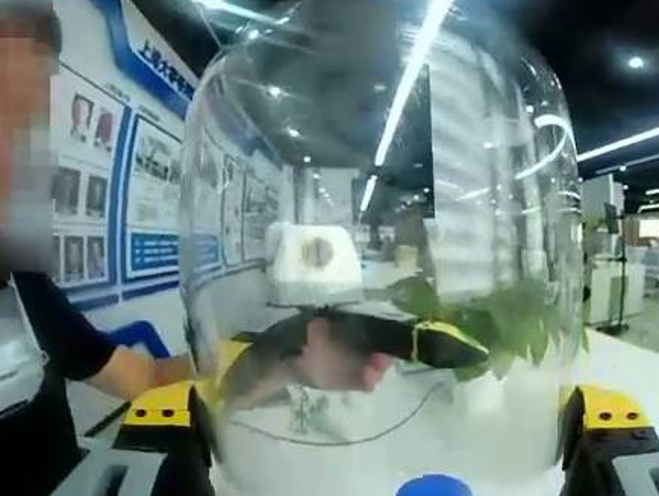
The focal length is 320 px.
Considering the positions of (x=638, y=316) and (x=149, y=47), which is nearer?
(x=149, y=47)

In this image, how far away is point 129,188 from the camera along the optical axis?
5.861 feet

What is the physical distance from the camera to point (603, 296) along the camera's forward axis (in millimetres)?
2547

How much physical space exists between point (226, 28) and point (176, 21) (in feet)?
1.574

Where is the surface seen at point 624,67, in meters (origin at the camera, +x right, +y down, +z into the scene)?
(2.562, -1.635, 1.581)

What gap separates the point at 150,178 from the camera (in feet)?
6.669

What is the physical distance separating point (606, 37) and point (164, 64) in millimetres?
3543

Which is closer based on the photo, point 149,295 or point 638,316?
point 149,295

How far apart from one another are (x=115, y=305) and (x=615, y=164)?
599.4 centimetres

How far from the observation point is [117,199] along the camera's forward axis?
166.9cm

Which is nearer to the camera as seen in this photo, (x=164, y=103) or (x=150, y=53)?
(x=150, y=53)

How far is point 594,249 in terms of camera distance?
288.4 centimetres

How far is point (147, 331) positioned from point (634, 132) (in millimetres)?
5329

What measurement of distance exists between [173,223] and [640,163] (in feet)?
18.986

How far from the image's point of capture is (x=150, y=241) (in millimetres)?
2089

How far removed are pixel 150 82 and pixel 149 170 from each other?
635 millimetres

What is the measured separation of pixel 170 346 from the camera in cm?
231.9

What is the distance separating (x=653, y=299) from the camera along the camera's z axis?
2588mm

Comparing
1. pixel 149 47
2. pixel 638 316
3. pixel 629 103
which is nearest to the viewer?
pixel 149 47

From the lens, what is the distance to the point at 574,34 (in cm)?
156.9

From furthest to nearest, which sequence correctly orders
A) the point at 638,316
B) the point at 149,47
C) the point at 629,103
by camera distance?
the point at 638,316, the point at 629,103, the point at 149,47

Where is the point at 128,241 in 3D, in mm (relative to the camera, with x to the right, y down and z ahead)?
(-1338, -20, 1808)

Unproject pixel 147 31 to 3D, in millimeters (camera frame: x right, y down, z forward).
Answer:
(-1366, -1445, 1592)
